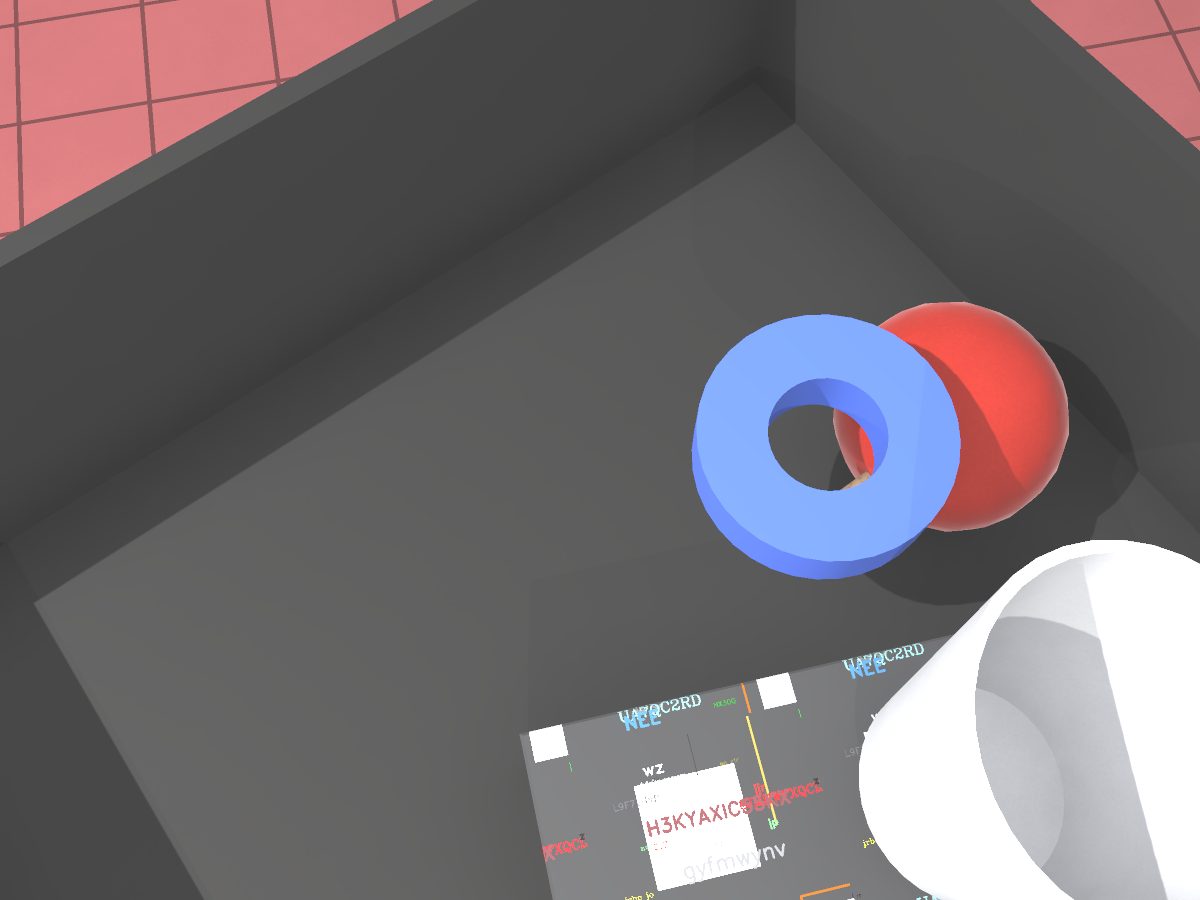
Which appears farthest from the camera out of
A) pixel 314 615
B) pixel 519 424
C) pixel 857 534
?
pixel 519 424

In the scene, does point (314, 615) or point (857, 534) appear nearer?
point (857, 534)

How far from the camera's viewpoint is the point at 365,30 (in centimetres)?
50.1

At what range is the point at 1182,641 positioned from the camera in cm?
29.3

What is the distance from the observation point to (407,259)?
43.1 centimetres

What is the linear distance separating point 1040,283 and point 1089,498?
0.073 meters

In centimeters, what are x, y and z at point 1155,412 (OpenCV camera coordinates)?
(17.4, -1.2, 39.5)

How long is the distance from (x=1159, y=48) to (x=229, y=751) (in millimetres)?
430

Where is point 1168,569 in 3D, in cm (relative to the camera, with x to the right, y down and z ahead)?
(12.6, 2.6, 27.9)

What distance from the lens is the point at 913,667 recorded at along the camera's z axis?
35.7 centimetres

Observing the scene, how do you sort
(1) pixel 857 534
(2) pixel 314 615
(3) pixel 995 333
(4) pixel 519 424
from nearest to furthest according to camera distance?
1. (1) pixel 857 534
2. (3) pixel 995 333
3. (2) pixel 314 615
4. (4) pixel 519 424

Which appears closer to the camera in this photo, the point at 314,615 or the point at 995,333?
the point at 995,333

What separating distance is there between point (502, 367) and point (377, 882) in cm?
17.2

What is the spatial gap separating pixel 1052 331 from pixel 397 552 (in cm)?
22.7

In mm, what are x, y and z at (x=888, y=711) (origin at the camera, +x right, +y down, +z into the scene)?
(73, 66, 320)

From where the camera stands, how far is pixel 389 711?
0.390m

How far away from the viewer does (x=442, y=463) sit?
423mm

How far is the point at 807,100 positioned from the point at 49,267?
26.9 centimetres

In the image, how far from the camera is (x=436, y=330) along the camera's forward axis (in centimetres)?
44.3

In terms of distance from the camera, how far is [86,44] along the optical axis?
49.9cm

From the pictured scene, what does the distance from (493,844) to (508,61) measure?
234 mm

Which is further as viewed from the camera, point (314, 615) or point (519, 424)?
point (519, 424)

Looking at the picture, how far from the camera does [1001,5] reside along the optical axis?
35.0cm
